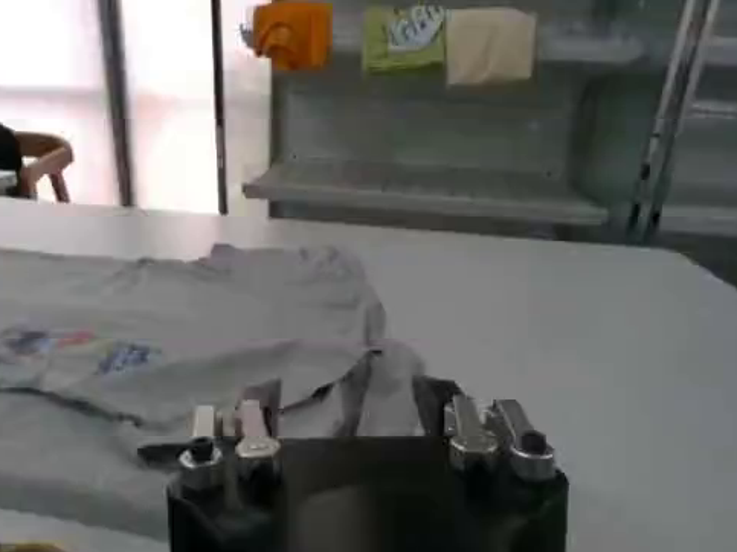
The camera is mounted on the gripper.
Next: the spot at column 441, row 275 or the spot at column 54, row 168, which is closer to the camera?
the spot at column 441, row 275

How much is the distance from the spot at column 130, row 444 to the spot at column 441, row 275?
0.389 m

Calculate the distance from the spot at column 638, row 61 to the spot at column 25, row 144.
2.007 m

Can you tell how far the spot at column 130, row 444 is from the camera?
0.282 m

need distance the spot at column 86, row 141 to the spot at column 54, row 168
0.437 m

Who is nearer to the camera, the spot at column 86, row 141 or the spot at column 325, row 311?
the spot at column 325, row 311

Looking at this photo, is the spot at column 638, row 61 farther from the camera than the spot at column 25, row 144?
no

